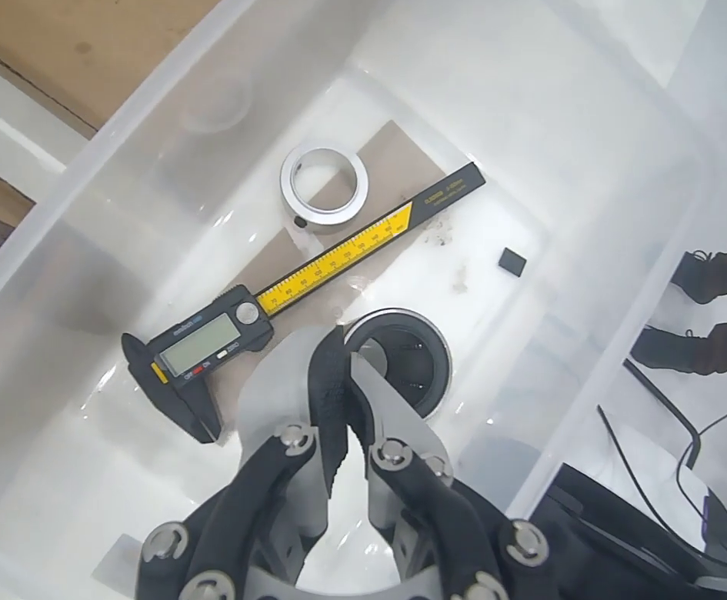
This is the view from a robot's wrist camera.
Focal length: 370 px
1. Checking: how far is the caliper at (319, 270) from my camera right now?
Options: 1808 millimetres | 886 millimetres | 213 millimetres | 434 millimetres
213 millimetres
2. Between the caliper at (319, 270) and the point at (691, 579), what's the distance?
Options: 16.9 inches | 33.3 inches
33.3 inches
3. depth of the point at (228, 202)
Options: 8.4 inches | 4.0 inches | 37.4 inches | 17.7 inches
8.4 inches
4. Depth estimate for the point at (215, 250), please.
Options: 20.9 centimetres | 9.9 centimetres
20.9 centimetres
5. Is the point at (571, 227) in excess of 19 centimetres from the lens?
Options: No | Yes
Yes
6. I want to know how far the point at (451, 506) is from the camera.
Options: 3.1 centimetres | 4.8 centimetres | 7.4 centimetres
7.4 centimetres
